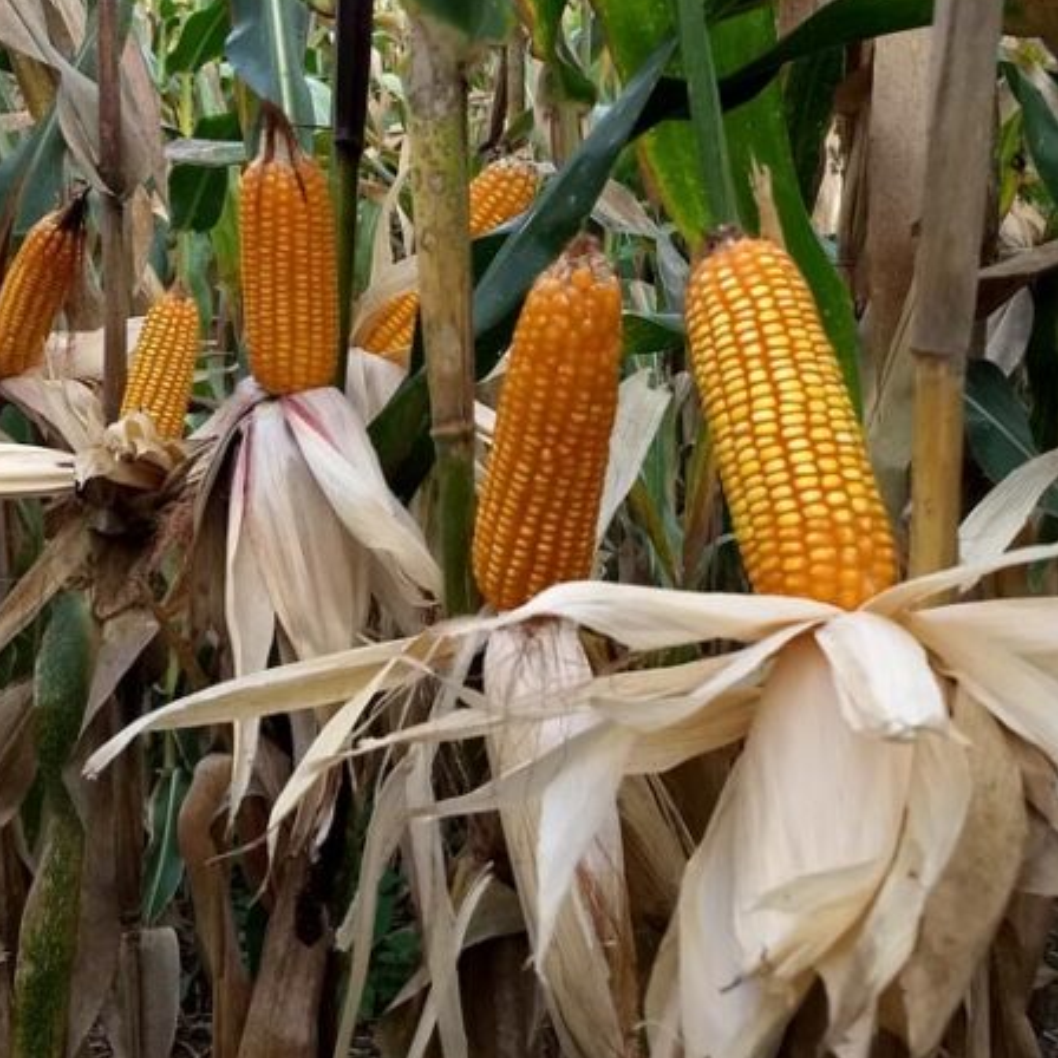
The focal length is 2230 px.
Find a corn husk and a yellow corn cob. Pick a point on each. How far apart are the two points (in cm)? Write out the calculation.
Corn husk: pixel (837, 785), depth ~ 84.1 cm
Yellow corn cob: pixel (785, 433), depth ~ 90.9 cm
Difference in the image plane ~ 13.2 cm
Depth difference = 90.9 - 84.1 = 6.8 cm
Distance = sqrt(difference in the image plane**2 + depth difference**2) = sqrt(13.2**2 + 6.8**2) = 14.8 cm
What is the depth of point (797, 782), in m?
0.853
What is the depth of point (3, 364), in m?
1.513
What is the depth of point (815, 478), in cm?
90.1
